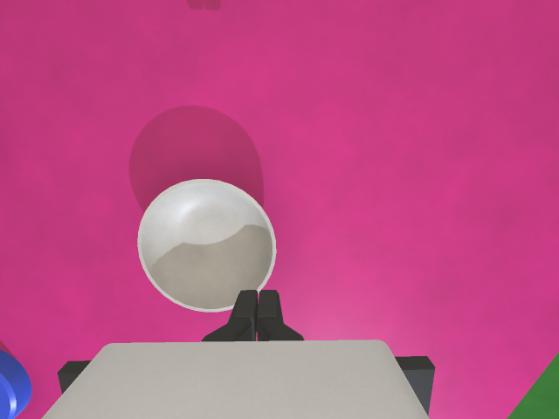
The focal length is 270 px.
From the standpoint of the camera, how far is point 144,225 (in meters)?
0.220

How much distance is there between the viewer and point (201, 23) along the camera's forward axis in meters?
0.221

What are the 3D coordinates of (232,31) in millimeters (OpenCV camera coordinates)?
(-38, -146, 222)

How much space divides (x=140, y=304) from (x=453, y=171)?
1.054 feet

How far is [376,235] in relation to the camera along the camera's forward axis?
0.251 metres

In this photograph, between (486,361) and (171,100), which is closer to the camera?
(171,100)

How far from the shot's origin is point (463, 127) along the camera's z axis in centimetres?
23.2

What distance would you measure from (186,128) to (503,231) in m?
0.302

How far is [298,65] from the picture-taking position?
226 millimetres

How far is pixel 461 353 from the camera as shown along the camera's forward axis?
27.2 cm

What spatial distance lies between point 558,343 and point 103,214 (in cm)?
46.0

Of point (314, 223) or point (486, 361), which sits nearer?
point (314, 223)

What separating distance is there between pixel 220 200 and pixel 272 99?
9.9 centimetres

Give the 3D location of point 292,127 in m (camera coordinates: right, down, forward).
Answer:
(0.011, -0.071, 0.235)

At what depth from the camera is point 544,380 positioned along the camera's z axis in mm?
1065

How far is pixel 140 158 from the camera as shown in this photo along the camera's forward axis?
24.2cm
